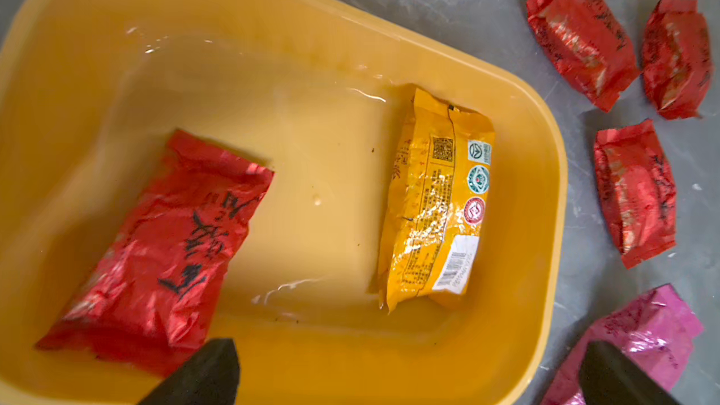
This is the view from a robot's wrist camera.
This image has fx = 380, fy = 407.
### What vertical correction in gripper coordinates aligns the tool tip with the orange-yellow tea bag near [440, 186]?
23 mm down

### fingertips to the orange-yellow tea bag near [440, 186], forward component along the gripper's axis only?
112 mm

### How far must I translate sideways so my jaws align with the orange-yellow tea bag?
20 mm to the right

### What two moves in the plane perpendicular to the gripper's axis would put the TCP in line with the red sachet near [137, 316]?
105 mm to the left, 36 mm down

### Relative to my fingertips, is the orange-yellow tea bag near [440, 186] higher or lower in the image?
higher

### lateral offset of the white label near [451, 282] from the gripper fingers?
29 mm to the right

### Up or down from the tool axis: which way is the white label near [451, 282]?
down

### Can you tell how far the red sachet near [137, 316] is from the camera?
151 mm

